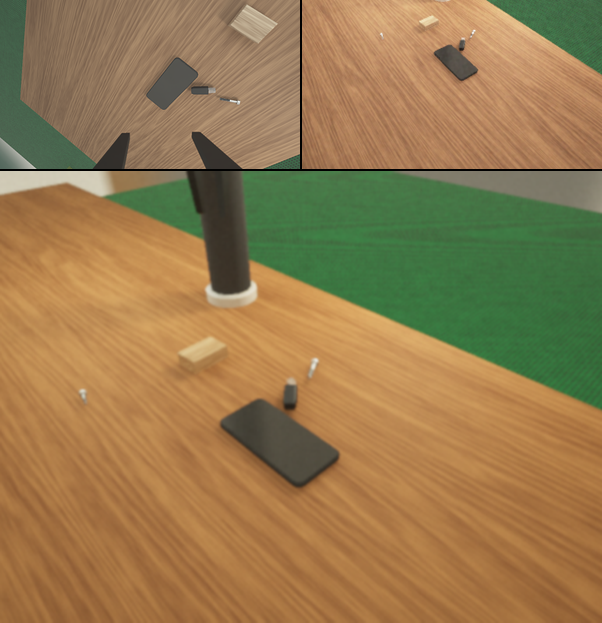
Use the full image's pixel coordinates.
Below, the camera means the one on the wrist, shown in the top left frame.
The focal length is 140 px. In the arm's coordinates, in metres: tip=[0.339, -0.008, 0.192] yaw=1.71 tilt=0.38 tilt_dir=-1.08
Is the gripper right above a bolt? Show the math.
Bolt: pixel (236, 101)
Going straight down, the gripper lands at: (188, 63)
Offset right in the image ≈ 0.117 m
Offset up in the image ≈ -0.076 m
Image right, in the arm's axes = (cos(yaw), sin(yaw)) = (cos(1.71), sin(1.71)) = (-0.139, 0.990)
Image up, in the arm's axes = (-sin(yaw), cos(yaw)) = (-0.990, -0.139)
Move = offset right × image right + offset up × image up = 0.117 × (-0.139, 0.990) + (-0.076) × (-0.990, -0.139) = (0.059, 0.126) m
Target = tip + move = (0.339, -0.008) + (0.059, 0.126) = (0.398, 0.118) m
Distance to move = √(0.059² + 0.126²) = 0.139 m
Lined up (within 0.02 m)? 0.139 ≥ 0.02, so no
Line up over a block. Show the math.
Block: pixel (252, 24)
Going straight down, the gripper lands at: (188, 63)
Offset right in the image ≈ 0.103 m
Offset up in the image ≈ 0.086 m
Image right, in the arm's axes = (cos(yaw), sin(yaw)) = (cos(1.71), sin(1.71)) = (-0.139, 0.990)
Image up, in the arm's axes = (-sin(yaw), cos(yaw)) = (-0.990, -0.139)
Move = offset right × image right + offset up × image up = 0.103 × (-0.139, 0.990) + 0.086 × (-0.990, -0.139) = (-0.099, 0.090) m
Target = tip + move = (0.339, -0.008) + (-0.099, 0.090) = (0.240, 0.082) m
Distance to move = √((-0.099)² + 0.090²) = 0.134 m
Already lined up (within 0.02 m)? 0.134 ≥ 0.02, so no
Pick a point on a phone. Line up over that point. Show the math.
Phone: pixel (172, 83)
Going straight down, the gripper lands at: (188, 63)
Offset right in the image ≈ -0.034 m
Offset up in the image ≈ -0.053 m
Image right, in the arm's axes = (cos(yaw), sin(yaw)) = (cos(1.71), sin(1.71)) = (-0.139, 0.990)
Image up, in the arm's axes = (-sin(yaw), cos(yaw)) = (-0.990, -0.139)
Move = offset right × image right + offset up × image up = -0.034 × (-0.139, 0.990) + (-0.053) × (-0.990, -0.139) = (0.057, -0.026) m
Target = tip + move = (0.339, -0.008) + (0.057, -0.026) = (0.396, -0.034) m
Distance to move = √(0.057² + (-0.026)²) = 0.063 m
Already lined up (within 0.02 m)? 0.063 ≥ 0.02, so no
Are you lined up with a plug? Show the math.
Plug: pixel (202, 90)
Going straight down, the gripper lands at: (188, 63)
Offset right in the image ≈ 0.041 m
Offset up in the image ≈ -0.056 m
Image right, in the arm's axes = (cos(yaw), sin(yaw)) = (cos(1.71), sin(1.71)) = (-0.139, 0.990)
Image up, in the arm's axes = (-sin(yaw), cos(yaw)) = (-0.990, -0.139)
Move = offset right × image right + offset up × image up = 0.041 × (-0.139, 0.990) + (-0.056) × (-0.990, -0.139) = (0.050, 0.048) m
Target = tip + move = (0.339, -0.008) + (0.050, 0.048) = (0.389, 0.040) m
Distance to move = √(0.050² + 0.048²) = 0.069 m
Lined up (within 0.02 m)? 0.069 ≥ 0.02, so no
